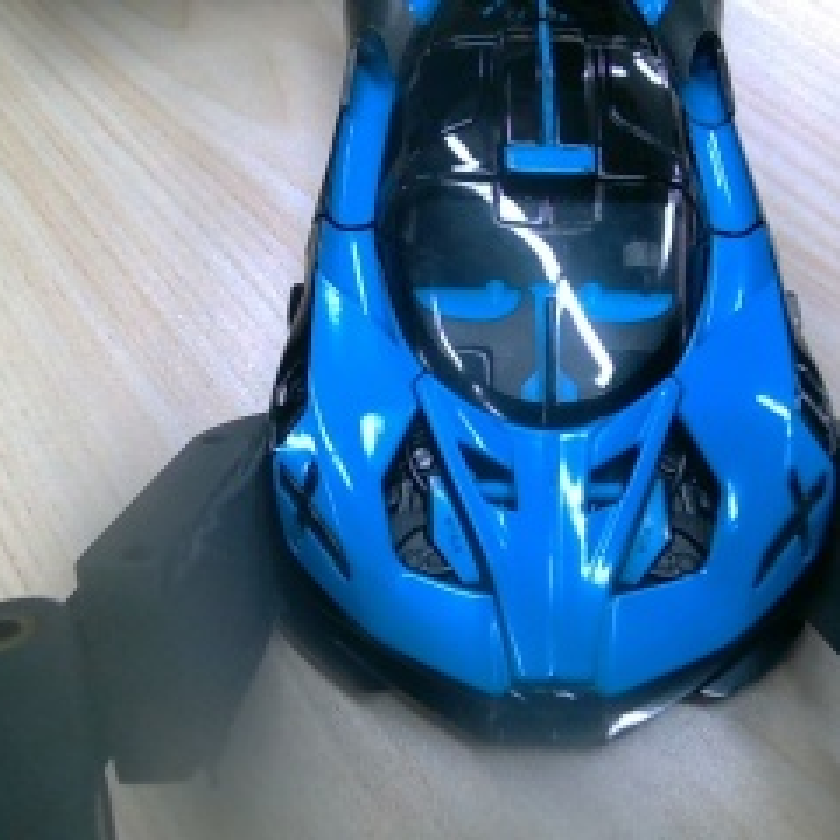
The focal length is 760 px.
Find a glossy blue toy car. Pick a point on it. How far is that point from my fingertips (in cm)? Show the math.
Where the fingertips would meet: pixel (531, 463), depth ≈ 11.2 cm
Glossy blue toy car: pixel (551, 425), depth ≈ 8.2 cm
Ahead = object depth - fingertip depth = 8.2 - 11.2 = -3.0 cm
Right of the fingertips ≈ 0.0 cm
Down from the fingertips ≈ -0.6 cm
Distance = sqrt(ahead^2 + right^2 + down^2) = sqrt((-3.0)^2 + 0.0^2 + (-0.6)^2) = 3.1 cm
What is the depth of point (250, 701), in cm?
9.8
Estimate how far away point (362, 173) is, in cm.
9.2
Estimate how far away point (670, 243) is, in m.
0.083
